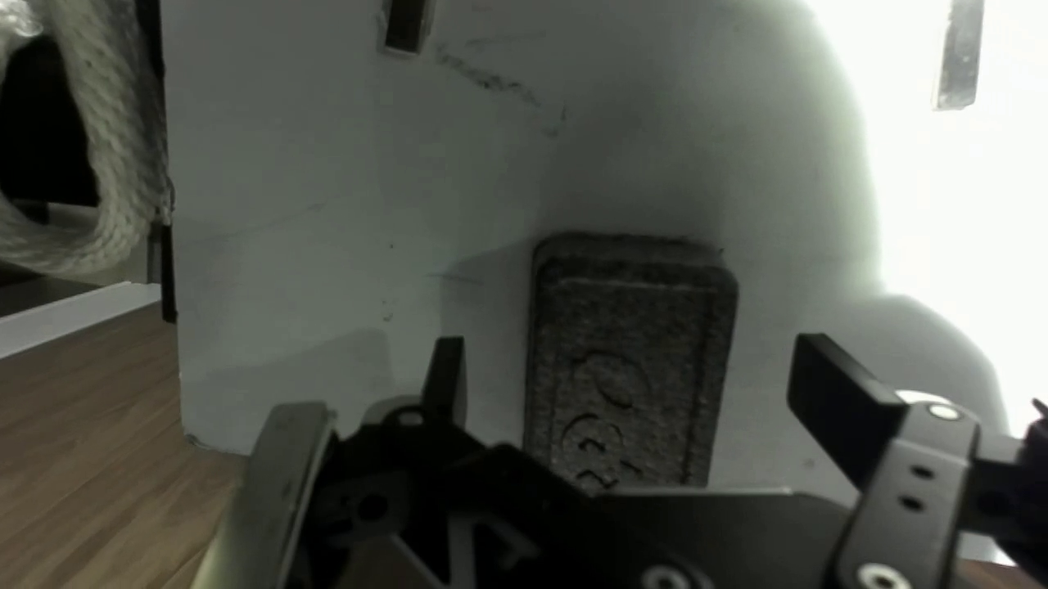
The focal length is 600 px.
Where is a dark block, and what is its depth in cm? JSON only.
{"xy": [639, 344], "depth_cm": 15.7}
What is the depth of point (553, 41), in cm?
16.0
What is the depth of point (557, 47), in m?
0.160
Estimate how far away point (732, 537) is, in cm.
8.7
